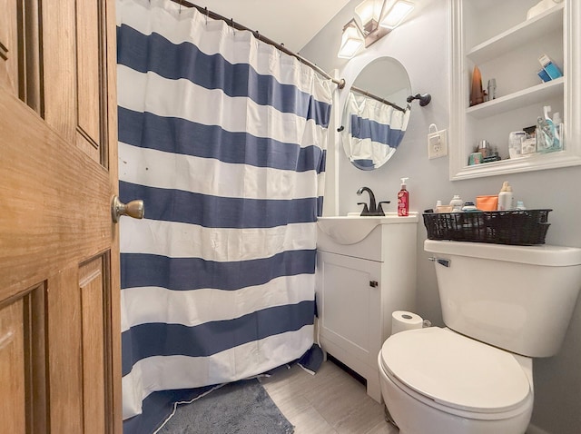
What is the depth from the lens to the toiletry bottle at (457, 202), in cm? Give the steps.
Opposite edges: (456, 194), (456, 212)
Actual size across the view ~ 7.9 cm
Size in the image = 212 - 194 = 18 px
Focal length ~ 230 px
Distance from the camera = focal length * actual size / size in the image = 230 * 7.9 / 18 = 100.9 cm
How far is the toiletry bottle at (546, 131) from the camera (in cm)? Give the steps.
Opposite edges: (546, 105), (549, 151)
Actual size across the view ~ 17.4 cm
Size in the image = sqrt((549 - 546)**2 + (151 - 105)**2) = 46 px
Distance from the camera = focal length * actual size / size in the image = 230 * 17.4 / 46 = 87.0 cm
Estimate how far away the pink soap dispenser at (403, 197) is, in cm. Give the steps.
Opposite edges: (403, 177), (403, 216)
Actual size across the view ~ 21.4 cm
Size in the image = 216 - 177 = 39 px
Distance from the camera = focal length * actual size / size in the image = 230 * 21.4 / 39 = 126.2 cm
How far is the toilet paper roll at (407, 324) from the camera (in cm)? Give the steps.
Opposite edges: (391, 326), (423, 319)
Actual size across the view ~ 14.9 cm
Size in the image = sqrt((423 - 391)**2 + (326 - 319)**2) = 33 px
Distance from the camera = focal length * actual size / size in the image = 230 * 14.9 / 33 = 103.8 cm
